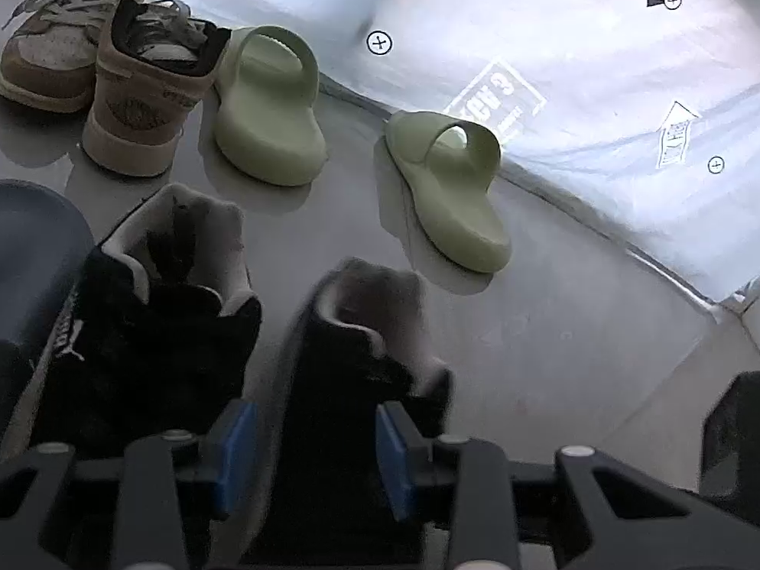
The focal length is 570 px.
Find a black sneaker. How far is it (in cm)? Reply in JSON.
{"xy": [156, 337], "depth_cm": 20.8}
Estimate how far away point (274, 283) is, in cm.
39.5
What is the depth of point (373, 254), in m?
0.47
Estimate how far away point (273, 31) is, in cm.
52.3
